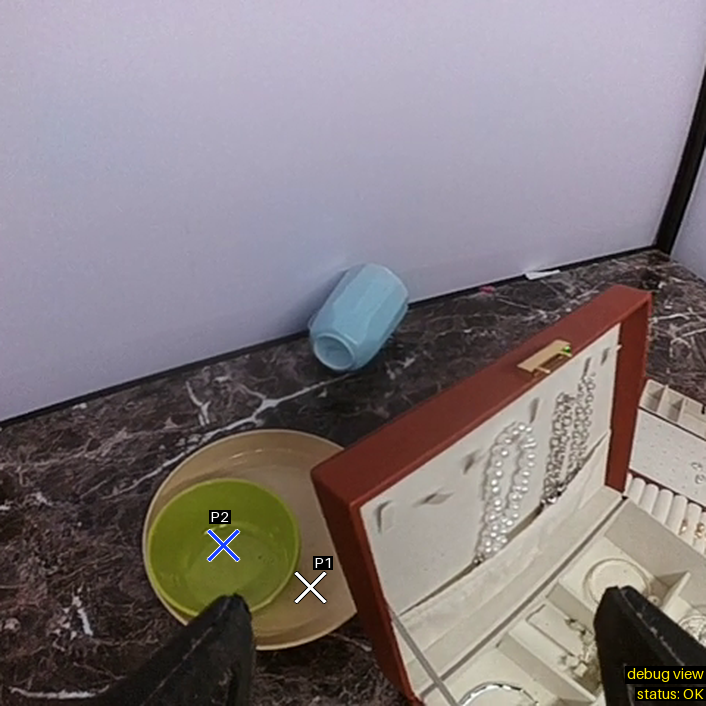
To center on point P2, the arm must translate left.
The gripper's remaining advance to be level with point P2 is 0.199 m.
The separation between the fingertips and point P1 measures 0.289 m.
